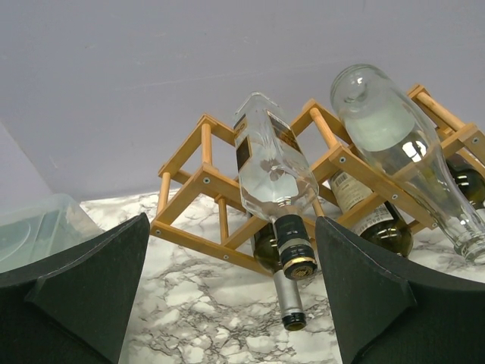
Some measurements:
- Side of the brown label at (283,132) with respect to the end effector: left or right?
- From the hand's current position, the brown label at (283,132) is to the right.
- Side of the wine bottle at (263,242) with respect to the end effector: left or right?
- From the hand's current position, the wine bottle at (263,242) is to the right.
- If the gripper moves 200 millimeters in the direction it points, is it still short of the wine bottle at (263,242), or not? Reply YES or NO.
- NO.
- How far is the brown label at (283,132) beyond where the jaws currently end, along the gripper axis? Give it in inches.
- Along the gripper's pointing direction, the brown label at (283,132) lies ahead of the fingertips by 7.8 inches.
